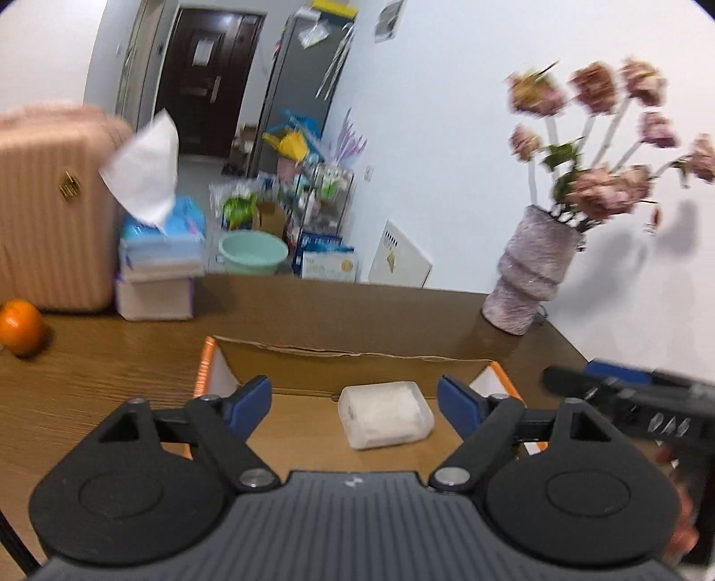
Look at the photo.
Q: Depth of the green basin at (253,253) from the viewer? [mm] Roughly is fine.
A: I'd say 1892 millimeters.
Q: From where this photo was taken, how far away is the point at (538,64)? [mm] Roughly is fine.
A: 712 millimeters.
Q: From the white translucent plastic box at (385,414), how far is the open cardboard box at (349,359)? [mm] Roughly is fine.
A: About 67 millimeters, straight-line.
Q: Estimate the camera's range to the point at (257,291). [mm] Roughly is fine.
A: The point at (257,291) sits about 494 millimeters away.
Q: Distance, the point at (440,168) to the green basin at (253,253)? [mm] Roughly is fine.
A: Somewhere around 1184 millimeters.
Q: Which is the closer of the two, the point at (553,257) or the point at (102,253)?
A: The point at (102,253), I think.
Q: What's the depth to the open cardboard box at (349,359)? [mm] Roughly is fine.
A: That's 335 millimeters.
